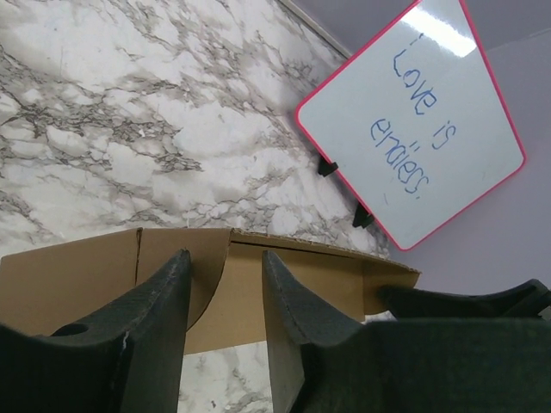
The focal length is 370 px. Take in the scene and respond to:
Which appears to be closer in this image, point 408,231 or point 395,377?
point 395,377

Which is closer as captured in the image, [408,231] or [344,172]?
[344,172]

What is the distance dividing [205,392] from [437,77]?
0.587m

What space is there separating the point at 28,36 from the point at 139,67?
4.44 inches

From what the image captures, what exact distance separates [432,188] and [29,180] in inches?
26.56

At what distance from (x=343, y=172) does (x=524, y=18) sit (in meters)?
0.473

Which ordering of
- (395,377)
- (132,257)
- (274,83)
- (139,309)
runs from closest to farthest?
(395,377)
(139,309)
(132,257)
(274,83)

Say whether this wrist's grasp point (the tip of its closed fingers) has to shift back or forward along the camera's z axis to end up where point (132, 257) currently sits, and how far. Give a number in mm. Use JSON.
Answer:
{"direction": "forward", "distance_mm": 36}

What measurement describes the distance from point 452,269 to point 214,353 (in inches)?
22.72

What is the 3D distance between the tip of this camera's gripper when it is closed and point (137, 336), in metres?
0.081

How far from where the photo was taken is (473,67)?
0.636 metres

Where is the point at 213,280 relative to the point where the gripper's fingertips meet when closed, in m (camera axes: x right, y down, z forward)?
(-0.006, 0.009, 0.001)

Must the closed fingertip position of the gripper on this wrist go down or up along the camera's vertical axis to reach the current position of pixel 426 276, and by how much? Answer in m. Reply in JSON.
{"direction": "down", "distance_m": 0.133}

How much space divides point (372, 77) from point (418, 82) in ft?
0.274

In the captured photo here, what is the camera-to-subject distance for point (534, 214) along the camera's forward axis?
0.742 metres

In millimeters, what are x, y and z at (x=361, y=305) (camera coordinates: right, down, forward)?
(82, 96, 367)

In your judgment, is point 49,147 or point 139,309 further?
point 49,147

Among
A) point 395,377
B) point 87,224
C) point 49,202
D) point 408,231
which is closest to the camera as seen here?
point 395,377

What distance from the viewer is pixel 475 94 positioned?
66.2 centimetres

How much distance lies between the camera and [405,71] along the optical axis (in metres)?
0.609

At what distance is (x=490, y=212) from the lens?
0.788 metres

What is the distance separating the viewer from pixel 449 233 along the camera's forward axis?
32.62 inches

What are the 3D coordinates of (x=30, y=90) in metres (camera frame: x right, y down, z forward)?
(-0.220, -0.104, 0.317)

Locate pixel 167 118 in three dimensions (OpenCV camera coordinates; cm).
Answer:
(-12.8, -10.4, 43.2)

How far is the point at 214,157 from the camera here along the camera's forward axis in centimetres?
48.4

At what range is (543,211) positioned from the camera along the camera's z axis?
73.4 centimetres

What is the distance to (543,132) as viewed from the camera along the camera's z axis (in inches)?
29.76
